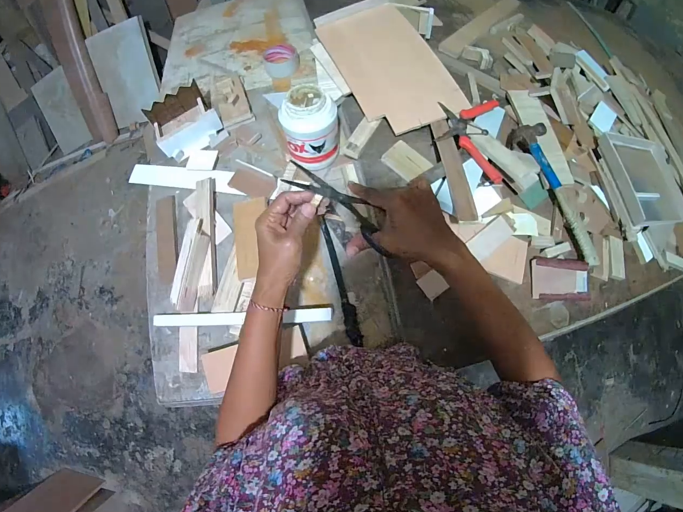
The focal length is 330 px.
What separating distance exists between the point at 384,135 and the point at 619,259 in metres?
0.534

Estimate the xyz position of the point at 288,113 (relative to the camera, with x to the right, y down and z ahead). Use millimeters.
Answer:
(-80, -227, 488)

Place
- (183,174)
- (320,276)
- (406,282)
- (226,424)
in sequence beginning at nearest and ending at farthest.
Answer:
(226,424)
(406,282)
(320,276)
(183,174)

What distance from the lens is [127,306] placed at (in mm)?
1466

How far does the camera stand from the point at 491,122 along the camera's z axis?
1.854 ft

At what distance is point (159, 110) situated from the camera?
1.939 feet

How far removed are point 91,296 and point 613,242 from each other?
2229 millimetres

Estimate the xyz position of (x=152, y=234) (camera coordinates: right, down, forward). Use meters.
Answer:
(-0.372, -0.047, 0.582)

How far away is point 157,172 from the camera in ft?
2.074

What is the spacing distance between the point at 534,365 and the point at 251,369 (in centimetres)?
31.6

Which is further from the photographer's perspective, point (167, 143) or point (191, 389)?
point (167, 143)

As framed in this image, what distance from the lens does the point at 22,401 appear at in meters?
1.403

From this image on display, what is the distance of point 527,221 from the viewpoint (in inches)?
20.18

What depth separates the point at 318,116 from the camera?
1.614 feet

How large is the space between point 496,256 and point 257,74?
679 millimetres

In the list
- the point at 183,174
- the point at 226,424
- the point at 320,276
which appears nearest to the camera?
the point at 226,424

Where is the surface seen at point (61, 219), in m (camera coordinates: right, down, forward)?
(-1.994, -0.310, 1.740)

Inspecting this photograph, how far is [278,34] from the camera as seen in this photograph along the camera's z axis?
77.8 cm

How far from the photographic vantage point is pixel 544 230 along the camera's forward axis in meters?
0.520

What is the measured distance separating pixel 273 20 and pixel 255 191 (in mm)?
630

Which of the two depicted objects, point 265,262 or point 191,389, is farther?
point 191,389

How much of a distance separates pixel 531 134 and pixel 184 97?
0.708 metres
